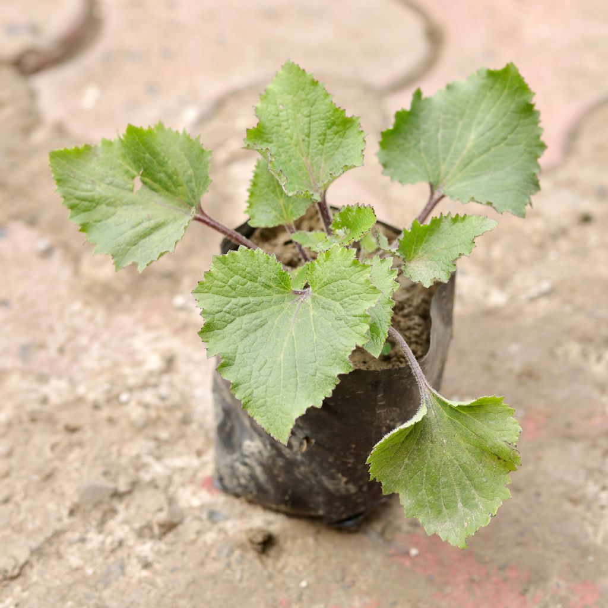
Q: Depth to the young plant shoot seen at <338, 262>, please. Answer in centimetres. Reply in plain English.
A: The distance from the camera to the young plant shoot seen at <338, 262> is 46.2 centimeters.
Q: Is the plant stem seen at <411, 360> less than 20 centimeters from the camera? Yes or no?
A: No.
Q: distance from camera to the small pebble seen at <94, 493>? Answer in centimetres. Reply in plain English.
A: Looking through the camera, the small pebble seen at <94, 493> is about 58.1 centimeters away.
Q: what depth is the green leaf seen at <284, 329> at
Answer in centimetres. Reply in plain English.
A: The green leaf seen at <284, 329> has a depth from the camera of 46.5 centimeters.
